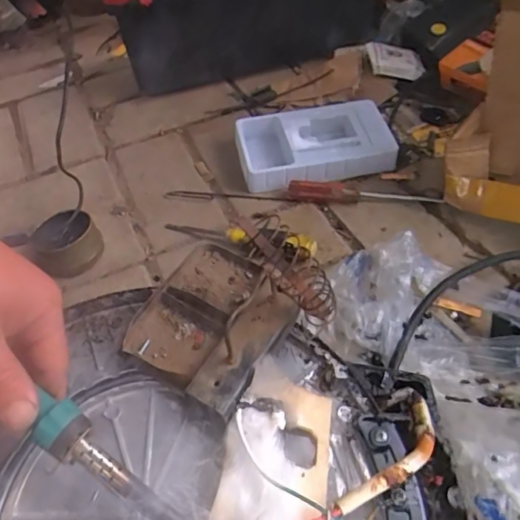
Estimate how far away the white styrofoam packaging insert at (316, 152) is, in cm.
58.4
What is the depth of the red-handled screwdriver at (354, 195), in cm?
53.1
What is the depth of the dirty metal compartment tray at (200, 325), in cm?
35.4
